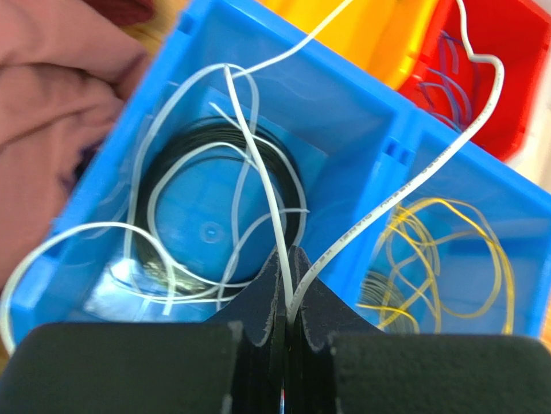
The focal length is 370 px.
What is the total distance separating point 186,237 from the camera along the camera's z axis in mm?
301

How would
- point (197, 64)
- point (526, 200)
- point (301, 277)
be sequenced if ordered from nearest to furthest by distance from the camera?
point (301, 277) < point (197, 64) < point (526, 200)

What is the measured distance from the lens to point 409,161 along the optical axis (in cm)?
23.9

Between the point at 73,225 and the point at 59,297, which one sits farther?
the point at 59,297

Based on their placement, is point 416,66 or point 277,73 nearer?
point 277,73

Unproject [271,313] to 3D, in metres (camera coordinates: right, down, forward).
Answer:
(-0.001, 0.023, 0.082)

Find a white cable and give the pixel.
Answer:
(388,202)

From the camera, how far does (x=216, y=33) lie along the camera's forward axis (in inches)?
9.22

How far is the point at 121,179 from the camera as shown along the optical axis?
21.2cm

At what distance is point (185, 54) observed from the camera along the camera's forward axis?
212mm

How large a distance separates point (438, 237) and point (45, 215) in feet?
1.071

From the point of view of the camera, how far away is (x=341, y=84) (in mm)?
240

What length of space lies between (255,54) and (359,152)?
9.8cm

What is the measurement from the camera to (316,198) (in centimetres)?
31.0

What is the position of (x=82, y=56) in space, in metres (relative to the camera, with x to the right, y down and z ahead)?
(-0.125, -0.097, 0.245)

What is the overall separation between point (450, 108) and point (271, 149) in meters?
0.200

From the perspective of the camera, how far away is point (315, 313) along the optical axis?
0.269ft

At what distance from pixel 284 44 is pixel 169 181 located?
0.141 metres
